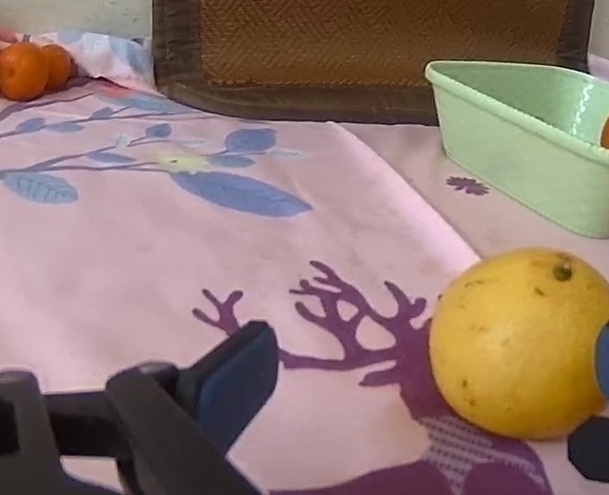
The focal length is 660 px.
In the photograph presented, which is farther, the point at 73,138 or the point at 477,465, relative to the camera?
the point at 73,138

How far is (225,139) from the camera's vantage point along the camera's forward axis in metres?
0.380

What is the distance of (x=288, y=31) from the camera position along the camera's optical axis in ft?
1.626

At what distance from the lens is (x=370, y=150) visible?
369 mm

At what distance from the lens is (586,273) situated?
18.4 centimetres

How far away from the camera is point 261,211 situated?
0.998 ft

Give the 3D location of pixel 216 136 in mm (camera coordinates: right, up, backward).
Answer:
(-53, 65, -387)

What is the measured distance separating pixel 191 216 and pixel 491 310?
0.154m

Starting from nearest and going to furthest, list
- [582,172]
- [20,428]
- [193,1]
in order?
[20,428] → [582,172] → [193,1]

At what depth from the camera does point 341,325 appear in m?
0.240

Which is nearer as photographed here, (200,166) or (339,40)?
(200,166)

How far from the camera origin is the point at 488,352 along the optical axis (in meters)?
0.180

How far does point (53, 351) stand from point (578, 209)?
0.258m

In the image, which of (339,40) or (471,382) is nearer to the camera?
(471,382)

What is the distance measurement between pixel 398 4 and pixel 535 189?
0.774ft

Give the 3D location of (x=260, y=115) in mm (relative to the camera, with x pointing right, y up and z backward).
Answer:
(-31, 87, -435)

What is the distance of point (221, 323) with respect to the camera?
0.765ft

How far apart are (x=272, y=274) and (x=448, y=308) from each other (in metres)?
0.086

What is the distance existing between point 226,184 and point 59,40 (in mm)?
226

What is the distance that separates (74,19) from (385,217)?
0.309 meters

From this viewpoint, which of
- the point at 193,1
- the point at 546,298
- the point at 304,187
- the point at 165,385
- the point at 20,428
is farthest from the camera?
the point at 193,1

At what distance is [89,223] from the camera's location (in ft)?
0.902

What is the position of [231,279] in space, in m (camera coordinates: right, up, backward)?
(-0.029, -0.013, -0.256)
